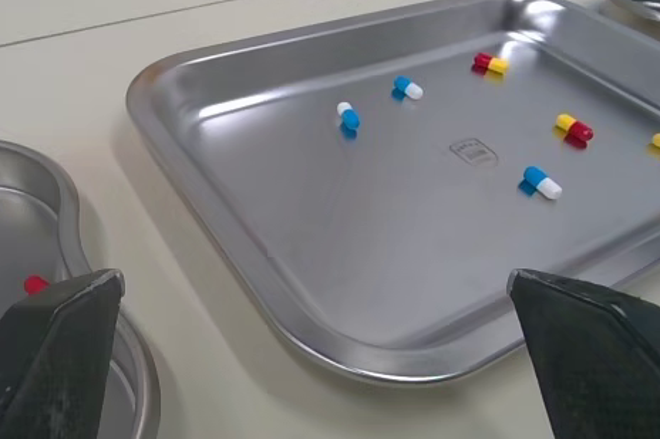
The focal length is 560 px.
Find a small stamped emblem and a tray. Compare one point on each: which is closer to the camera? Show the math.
Small stamped emblem: at (471, 149), depth ≈ 28.4 cm
Tray: at (376, 245), depth ≈ 23.1 cm
Comparison: 23.1 < 28.4
Answer: tray
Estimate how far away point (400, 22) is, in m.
0.34
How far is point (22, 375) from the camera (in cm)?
6.4
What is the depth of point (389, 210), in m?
0.25
